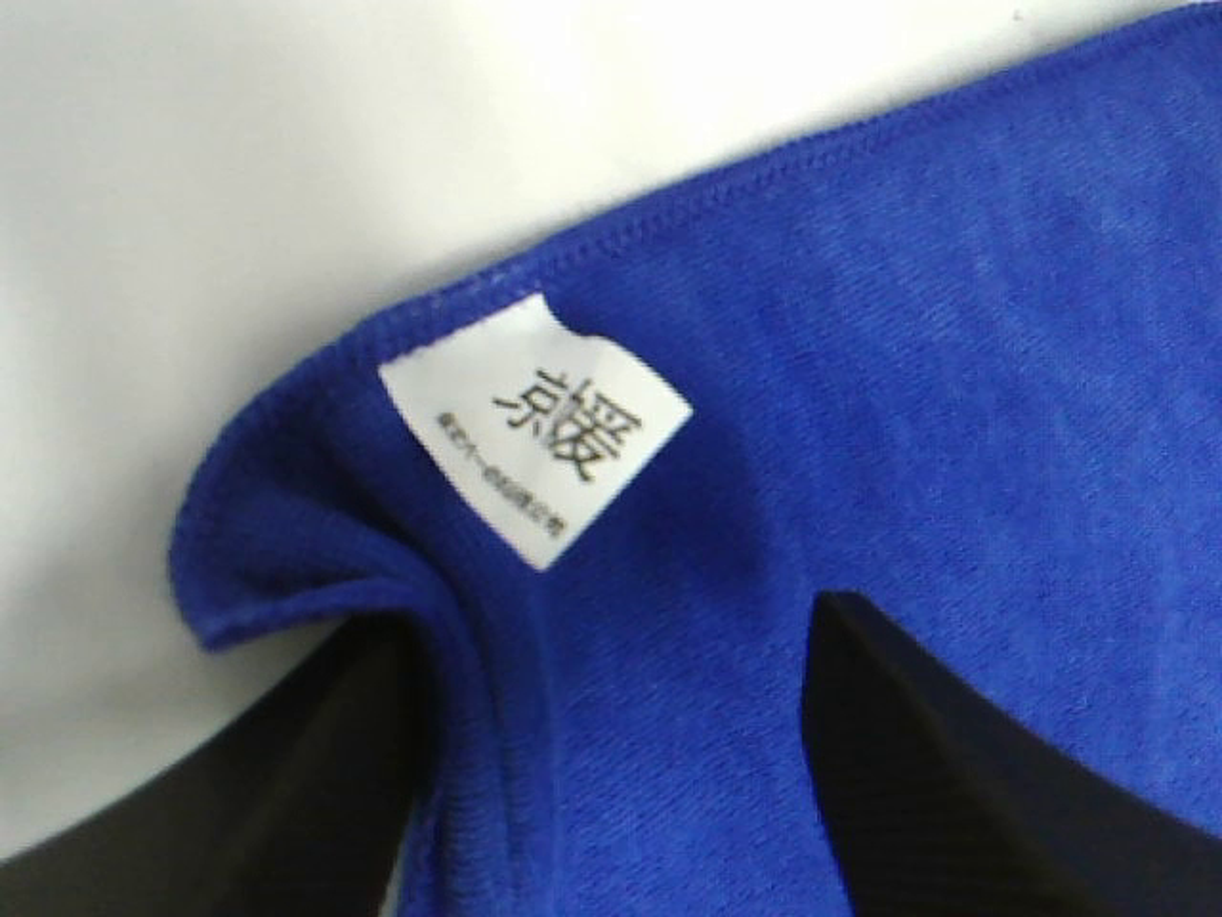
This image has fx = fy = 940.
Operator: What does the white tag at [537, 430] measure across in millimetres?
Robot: 29 millimetres.
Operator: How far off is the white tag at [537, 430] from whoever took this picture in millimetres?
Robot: 118 millimetres.
